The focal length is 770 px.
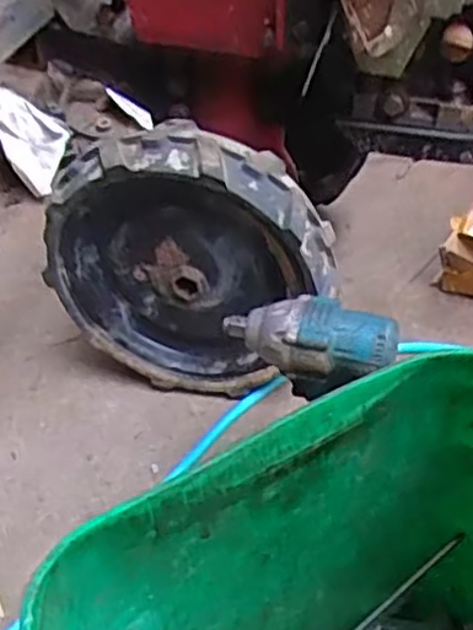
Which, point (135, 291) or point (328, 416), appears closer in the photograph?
point (328, 416)

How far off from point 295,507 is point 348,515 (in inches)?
2.04

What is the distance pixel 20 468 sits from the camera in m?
0.859

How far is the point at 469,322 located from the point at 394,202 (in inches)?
11.44

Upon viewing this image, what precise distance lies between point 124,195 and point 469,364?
429 mm

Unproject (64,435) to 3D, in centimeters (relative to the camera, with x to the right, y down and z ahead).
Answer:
(-19.4, 13.8, 88.7)

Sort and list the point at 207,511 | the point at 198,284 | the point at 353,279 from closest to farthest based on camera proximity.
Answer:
the point at 207,511 → the point at 198,284 → the point at 353,279

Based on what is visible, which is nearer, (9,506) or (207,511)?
(207,511)

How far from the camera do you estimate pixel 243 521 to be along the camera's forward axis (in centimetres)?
43.7

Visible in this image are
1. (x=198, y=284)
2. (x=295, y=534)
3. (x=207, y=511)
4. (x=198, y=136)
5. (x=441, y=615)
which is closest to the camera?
(x=207, y=511)

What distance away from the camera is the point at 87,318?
34.66 inches

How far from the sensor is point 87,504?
820 millimetres

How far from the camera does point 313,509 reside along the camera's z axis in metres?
0.466

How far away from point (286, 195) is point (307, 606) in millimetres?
376

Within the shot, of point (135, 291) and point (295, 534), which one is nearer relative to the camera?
point (295, 534)

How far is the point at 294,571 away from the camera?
19.46 inches

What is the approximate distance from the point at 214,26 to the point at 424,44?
0.780ft

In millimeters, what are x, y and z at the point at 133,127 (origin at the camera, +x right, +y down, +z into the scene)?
(-183, -334, 1508)

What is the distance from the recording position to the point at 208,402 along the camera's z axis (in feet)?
2.964

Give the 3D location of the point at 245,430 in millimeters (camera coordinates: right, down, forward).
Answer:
(10, 131, 868)

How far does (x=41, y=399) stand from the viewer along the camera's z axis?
93.9 cm

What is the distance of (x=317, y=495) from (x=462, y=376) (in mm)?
113

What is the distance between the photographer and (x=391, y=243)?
3.573 feet
